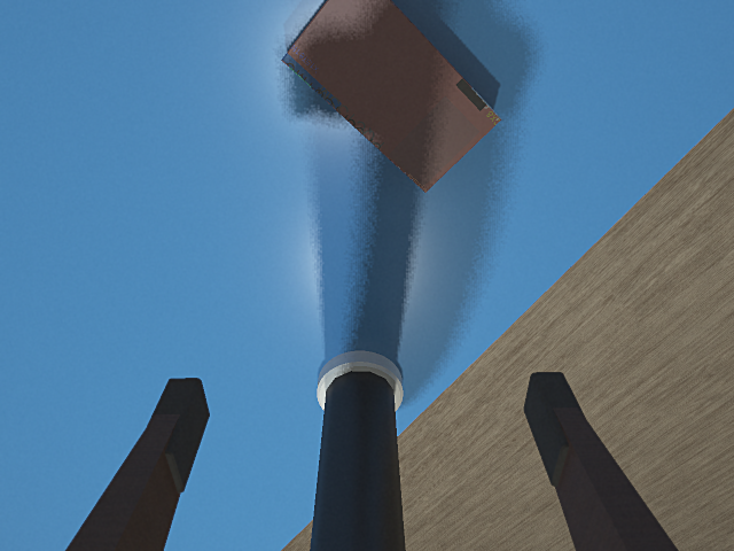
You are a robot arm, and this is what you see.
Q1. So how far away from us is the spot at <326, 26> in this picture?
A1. Its depth is about 33.3 cm.

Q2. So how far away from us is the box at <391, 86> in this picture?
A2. Its depth is about 35.2 cm.

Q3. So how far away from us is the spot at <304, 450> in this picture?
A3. Its depth is about 59.0 cm.

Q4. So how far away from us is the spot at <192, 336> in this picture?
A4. Its depth is about 50.3 cm.

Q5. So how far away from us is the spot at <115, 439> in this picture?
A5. Its depth is about 58.0 cm.

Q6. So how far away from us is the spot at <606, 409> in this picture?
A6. Its depth is about 175.1 cm.

